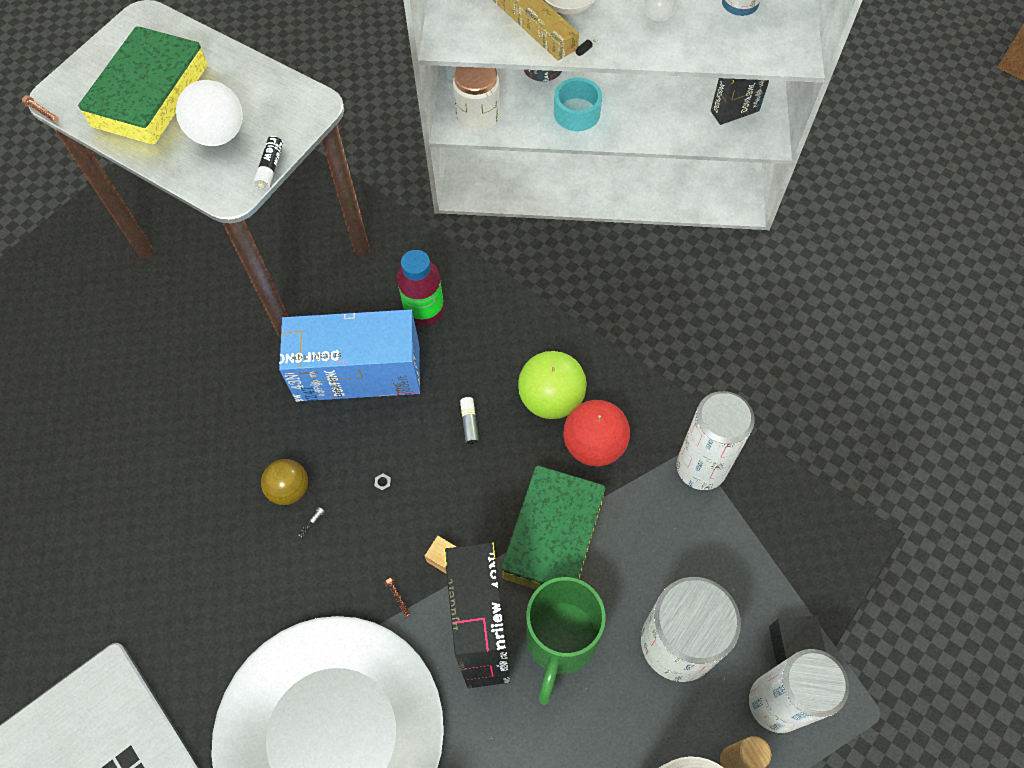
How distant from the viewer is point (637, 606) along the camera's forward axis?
90.1 centimetres

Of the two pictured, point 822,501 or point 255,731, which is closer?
point 255,731

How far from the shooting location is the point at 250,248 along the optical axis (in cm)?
87.2

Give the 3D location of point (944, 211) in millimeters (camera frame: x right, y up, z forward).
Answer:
(921, 367, 1957)

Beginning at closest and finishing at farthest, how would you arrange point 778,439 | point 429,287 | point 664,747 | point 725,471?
point 664,747 < point 725,471 < point 429,287 < point 778,439

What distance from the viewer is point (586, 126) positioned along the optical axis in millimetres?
1774

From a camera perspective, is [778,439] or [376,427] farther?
[778,439]

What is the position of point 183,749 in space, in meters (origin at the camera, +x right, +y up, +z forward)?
(-0.299, -0.333, 0.838)

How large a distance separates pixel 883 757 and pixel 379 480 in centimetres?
103.7

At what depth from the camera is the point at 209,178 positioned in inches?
32.60

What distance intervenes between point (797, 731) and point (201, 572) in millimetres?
594

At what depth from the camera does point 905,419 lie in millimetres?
1746

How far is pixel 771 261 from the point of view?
190.7 centimetres

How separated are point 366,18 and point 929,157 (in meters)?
1.35

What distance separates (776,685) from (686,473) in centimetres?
23.7

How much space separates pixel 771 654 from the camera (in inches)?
34.61

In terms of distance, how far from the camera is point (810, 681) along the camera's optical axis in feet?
2.43

